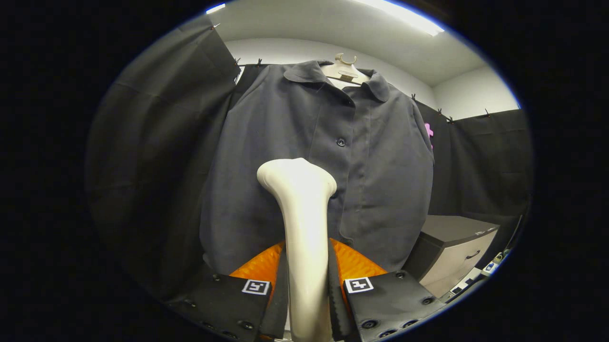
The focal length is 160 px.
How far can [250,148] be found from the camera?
9.35 inches

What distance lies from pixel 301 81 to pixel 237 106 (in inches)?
5.76

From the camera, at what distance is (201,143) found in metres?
0.709

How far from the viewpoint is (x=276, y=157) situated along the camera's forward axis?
0.809 ft

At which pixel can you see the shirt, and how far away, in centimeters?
[285, 142], 25.6 centimeters

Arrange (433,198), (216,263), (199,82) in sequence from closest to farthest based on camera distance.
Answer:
(216,263), (199,82), (433,198)

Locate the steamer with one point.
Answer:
[304, 228]

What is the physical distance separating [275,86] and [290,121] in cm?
11.3

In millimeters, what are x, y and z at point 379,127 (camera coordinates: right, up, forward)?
(147, 118, 282)

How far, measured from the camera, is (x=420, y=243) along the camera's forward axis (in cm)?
25.3

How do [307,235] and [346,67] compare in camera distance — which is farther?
[346,67]

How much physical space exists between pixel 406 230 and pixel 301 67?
0.477 m

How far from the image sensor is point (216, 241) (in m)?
0.194

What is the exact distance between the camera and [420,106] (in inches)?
41.75

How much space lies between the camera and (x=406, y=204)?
258 mm

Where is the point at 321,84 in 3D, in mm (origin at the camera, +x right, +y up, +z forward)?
(27, 223, 269)

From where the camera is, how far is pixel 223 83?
0.803 meters

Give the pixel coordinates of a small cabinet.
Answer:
(452, 247)

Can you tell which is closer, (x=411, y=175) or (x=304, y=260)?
(x=304, y=260)

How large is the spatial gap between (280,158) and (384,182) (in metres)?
0.192

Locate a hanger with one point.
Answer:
(346, 71)
